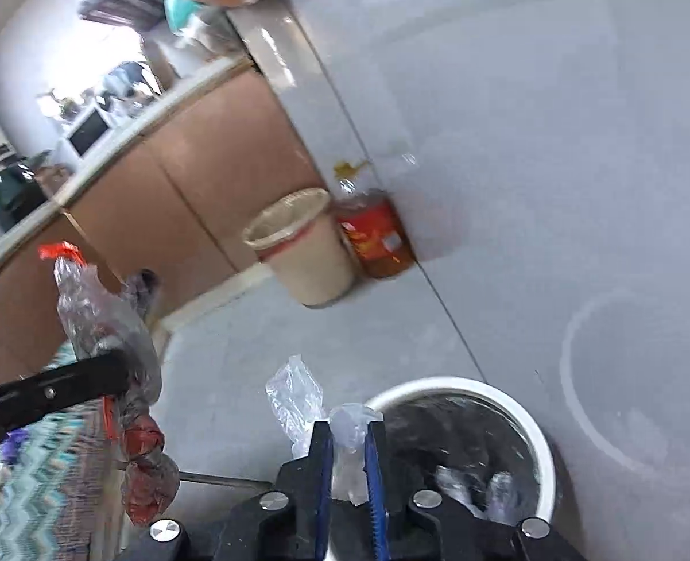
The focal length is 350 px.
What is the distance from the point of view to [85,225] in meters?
1.090

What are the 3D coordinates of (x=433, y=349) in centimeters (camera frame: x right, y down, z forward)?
(19.9, 15.1, 76.4)

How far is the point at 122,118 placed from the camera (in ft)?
4.340

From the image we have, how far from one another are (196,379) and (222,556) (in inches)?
45.09

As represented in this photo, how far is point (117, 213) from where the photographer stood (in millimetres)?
1103

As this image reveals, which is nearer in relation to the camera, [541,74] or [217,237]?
[541,74]

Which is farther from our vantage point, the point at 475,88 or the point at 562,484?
the point at 562,484

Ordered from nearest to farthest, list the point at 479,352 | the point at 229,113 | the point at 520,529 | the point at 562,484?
the point at 520,529, the point at 562,484, the point at 479,352, the point at 229,113

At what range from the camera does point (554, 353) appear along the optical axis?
233 mm

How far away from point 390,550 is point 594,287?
0.154 meters

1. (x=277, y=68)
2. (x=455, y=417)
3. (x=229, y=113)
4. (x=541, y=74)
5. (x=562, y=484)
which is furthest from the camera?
(x=229, y=113)

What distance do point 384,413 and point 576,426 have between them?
0.216 metres

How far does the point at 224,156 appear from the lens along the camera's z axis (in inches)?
42.44

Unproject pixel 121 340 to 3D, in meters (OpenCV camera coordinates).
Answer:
(-0.105, 0.024, 0.141)

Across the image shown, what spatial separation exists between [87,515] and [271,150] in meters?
1.106

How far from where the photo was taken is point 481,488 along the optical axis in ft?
1.252

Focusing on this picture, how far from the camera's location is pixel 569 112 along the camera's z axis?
106 millimetres

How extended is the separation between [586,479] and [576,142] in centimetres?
27.3

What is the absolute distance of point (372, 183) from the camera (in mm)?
919

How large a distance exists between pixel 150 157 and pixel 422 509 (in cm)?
127.0

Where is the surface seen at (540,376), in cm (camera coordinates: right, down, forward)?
(18.5, 8.4, 28.7)

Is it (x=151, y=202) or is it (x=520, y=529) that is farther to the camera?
(x=151, y=202)

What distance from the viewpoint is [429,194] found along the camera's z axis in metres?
0.451
